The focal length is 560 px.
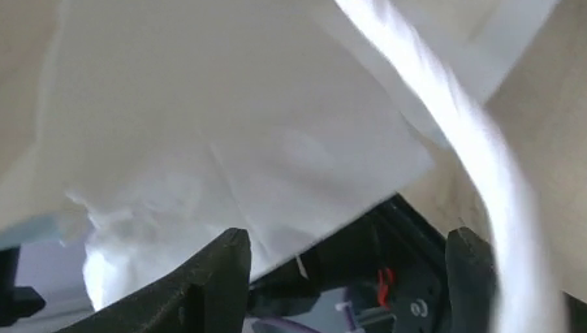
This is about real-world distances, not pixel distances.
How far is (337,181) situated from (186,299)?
0.088 m

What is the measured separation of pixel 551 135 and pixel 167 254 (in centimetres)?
21.4

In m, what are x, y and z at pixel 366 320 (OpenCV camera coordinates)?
(0.067, 0.140, 0.504)

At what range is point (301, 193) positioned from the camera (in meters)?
0.176

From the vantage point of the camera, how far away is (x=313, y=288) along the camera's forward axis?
1.385 feet

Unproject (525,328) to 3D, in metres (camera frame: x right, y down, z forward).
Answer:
(0.035, 0.024, 0.080)

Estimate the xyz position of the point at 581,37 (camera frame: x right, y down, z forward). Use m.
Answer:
(0.140, -0.063, 0.261)

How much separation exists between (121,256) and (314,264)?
272mm

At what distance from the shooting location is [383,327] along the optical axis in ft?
1.583

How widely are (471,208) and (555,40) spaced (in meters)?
0.125

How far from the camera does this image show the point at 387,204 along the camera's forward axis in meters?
0.454

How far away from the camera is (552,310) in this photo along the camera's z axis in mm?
84

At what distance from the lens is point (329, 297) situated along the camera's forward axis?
22.77 inches

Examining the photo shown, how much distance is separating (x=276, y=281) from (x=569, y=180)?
21.2 cm

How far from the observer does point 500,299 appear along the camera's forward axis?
0.303 ft

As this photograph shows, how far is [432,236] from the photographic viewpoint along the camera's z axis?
0.410 metres

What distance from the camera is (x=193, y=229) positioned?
0.571 feet
